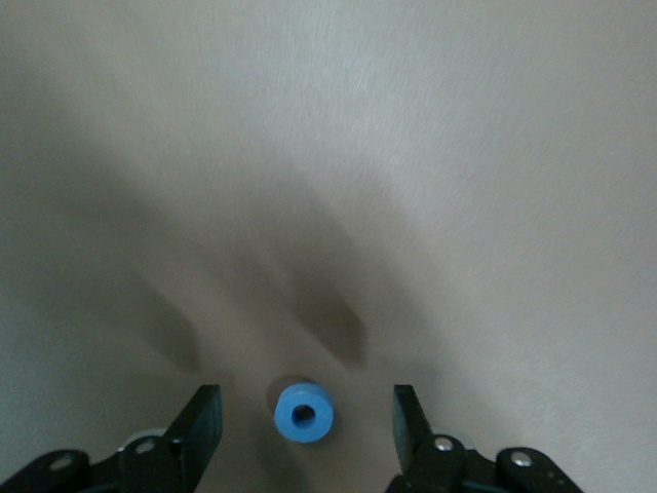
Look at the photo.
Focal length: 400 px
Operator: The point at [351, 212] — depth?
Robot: 16.0cm.
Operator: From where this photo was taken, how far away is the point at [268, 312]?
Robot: 16.7cm.
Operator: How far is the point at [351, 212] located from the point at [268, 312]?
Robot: 5.4cm.
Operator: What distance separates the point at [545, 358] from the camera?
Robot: 17.0cm.
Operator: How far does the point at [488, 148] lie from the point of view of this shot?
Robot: 15.5cm.
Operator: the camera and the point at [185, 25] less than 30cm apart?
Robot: Yes.
